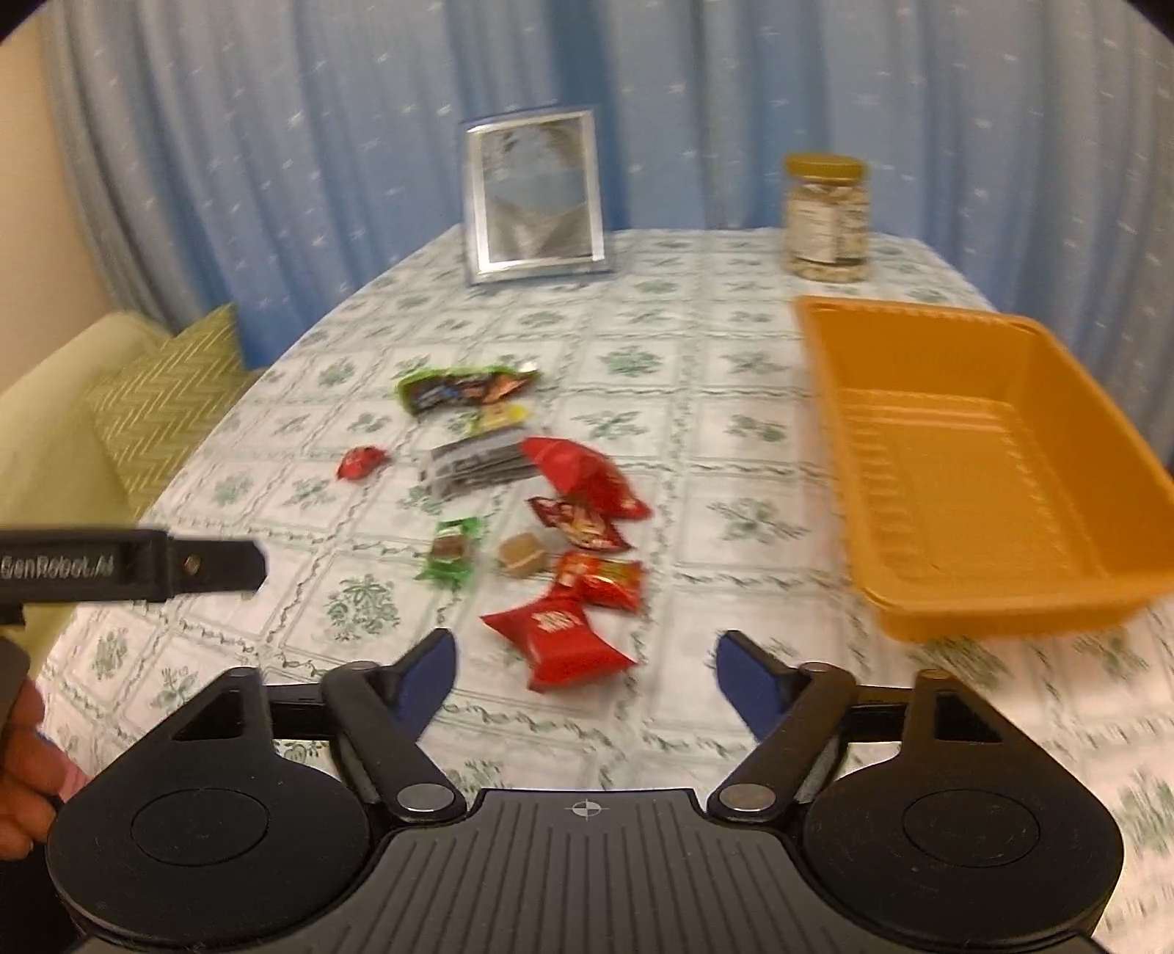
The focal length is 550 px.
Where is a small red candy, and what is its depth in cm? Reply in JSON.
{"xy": [360, 461], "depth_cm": 36.6}
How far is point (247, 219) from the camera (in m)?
0.918
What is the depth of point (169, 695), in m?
0.244
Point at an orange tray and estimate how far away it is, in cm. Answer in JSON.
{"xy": [1004, 501], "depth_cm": 26.7}
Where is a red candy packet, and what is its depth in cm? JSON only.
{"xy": [580, 472], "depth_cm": 27.4}
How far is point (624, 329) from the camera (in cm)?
47.9
